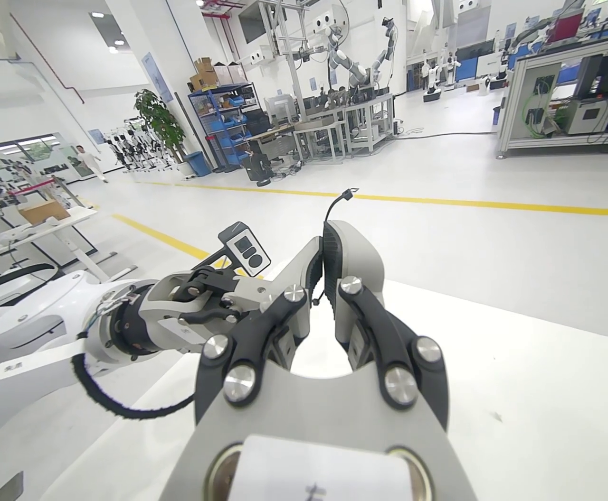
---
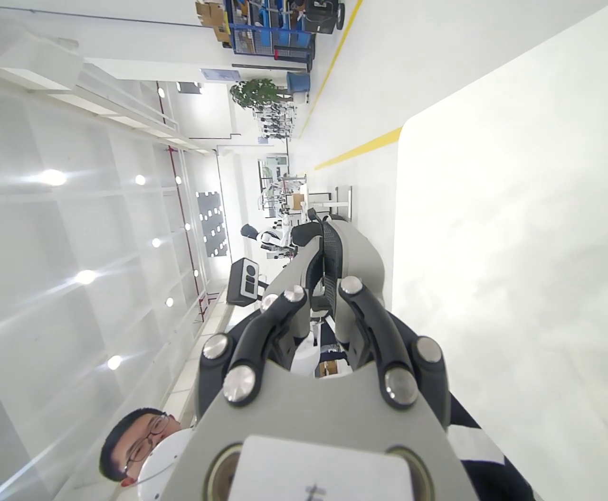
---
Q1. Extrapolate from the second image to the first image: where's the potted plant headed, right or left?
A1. Left.

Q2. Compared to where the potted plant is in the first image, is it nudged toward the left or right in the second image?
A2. Right.

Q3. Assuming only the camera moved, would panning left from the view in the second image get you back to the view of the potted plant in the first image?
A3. No.

